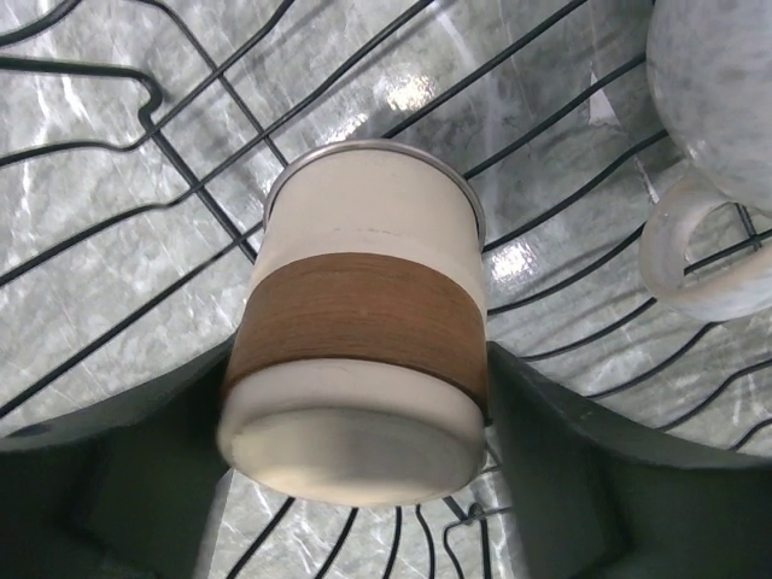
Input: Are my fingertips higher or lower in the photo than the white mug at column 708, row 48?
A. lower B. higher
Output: A.
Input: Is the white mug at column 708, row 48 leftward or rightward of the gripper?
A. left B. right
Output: B.
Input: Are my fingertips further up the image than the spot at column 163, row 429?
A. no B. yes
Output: B.
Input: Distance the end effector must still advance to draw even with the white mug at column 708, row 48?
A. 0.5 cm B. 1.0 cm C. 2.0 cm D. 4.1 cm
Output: C.
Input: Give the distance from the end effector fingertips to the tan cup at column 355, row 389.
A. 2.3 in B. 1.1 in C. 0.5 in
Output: A.
